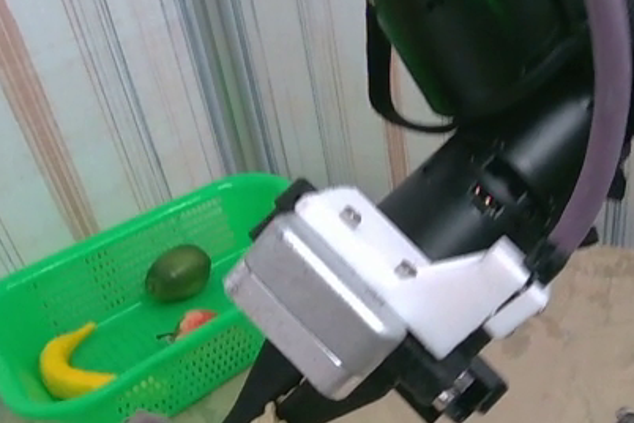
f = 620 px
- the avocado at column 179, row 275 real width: 7.7 cm
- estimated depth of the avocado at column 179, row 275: 70.9 cm
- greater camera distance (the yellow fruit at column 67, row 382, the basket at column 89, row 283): The basket
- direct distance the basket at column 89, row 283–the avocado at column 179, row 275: 10.1 cm
